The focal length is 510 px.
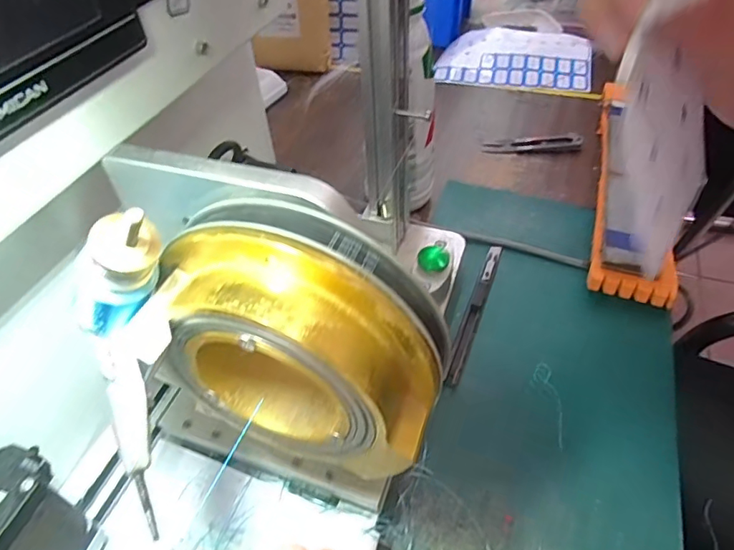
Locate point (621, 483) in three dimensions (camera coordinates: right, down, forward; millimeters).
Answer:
(147, 121, 301)

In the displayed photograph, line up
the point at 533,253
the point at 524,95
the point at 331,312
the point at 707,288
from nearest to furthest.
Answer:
the point at 331,312 → the point at 533,253 → the point at 524,95 → the point at 707,288

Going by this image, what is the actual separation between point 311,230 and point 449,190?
1.178 feet

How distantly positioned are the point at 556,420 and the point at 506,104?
0.426m

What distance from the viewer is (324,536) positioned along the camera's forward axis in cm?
26.5

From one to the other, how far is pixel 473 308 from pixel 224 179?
26.4 centimetres

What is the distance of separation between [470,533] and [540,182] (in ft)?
1.145

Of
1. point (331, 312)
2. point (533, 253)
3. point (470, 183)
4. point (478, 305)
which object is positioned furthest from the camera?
point (470, 183)

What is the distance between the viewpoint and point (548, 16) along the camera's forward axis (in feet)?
2.466

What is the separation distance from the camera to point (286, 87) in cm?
66.5

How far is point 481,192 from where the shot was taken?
504mm

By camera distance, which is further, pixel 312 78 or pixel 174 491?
pixel 312 78

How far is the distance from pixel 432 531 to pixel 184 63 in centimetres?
29.3

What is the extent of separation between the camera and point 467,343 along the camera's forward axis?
1.253 ft

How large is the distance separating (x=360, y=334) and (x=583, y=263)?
0.320 metres

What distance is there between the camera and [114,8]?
0.675 ft

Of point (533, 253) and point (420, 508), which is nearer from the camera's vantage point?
point (420, 508)

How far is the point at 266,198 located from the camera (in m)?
0.178

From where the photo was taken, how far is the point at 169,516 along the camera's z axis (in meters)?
0.278

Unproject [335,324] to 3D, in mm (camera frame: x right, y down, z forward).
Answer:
(-10, 16, 165)

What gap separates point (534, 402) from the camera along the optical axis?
34.6cm

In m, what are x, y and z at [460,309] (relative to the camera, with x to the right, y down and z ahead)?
(0.074, 0.027, 0.410)
